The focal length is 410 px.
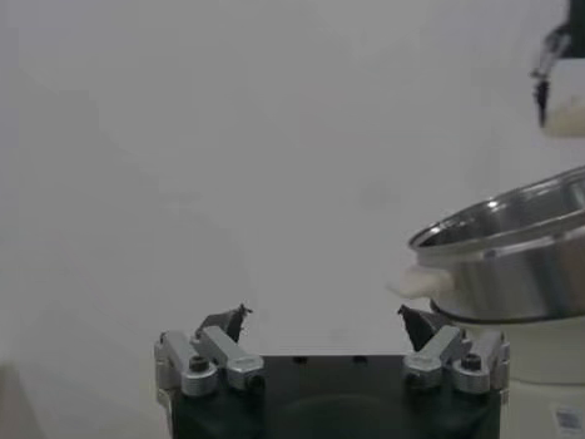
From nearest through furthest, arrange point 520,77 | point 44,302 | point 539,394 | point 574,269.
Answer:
point 574,269
point 539,394
point 44,302
point 520,77

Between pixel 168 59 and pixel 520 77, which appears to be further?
pixel 520 77

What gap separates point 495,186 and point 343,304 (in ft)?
1.197

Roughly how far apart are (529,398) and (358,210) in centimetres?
44.1

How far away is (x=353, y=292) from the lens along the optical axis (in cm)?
73.8

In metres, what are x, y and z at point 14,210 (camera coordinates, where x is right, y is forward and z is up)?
(-0.451, 0.673, 0.015)

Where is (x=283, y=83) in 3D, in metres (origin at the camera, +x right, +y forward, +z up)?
(-0.015, 0.709, 0.233)

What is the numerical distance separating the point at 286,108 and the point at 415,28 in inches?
11.17

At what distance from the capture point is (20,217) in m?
0.674

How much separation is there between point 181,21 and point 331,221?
0.419 m

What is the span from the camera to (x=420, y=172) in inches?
29.69

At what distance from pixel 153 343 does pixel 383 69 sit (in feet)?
2.043

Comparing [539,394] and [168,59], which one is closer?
[539,394]

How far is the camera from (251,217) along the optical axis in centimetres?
71.0

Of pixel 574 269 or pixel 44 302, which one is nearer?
pixel 574 269

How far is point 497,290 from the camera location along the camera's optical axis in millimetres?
326

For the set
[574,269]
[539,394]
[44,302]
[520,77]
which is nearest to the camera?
[574,269]

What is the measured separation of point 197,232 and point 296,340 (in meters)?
0.256

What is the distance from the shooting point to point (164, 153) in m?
0.690

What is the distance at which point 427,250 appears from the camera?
1.235 feet

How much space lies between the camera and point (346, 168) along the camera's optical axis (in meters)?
0.731

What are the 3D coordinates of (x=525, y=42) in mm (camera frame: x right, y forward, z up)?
(447, 774, 340)

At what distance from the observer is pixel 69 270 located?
0.681 metres
